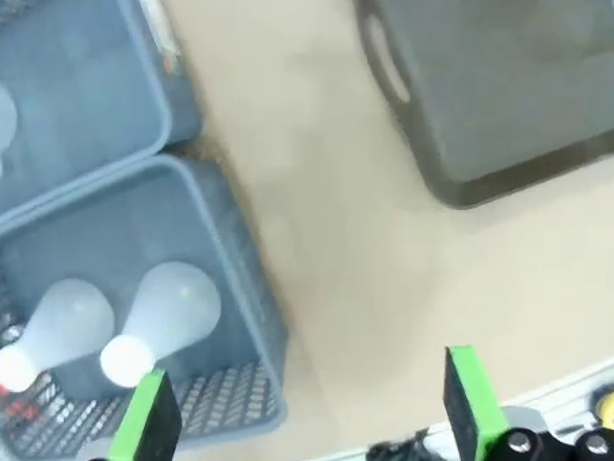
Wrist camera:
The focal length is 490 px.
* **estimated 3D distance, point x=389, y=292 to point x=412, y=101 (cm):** 17.8
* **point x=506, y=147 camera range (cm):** 42.1
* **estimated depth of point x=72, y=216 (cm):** 46.3
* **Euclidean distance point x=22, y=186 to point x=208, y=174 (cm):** 23.1
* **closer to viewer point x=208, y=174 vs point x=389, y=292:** point x=208, y=174
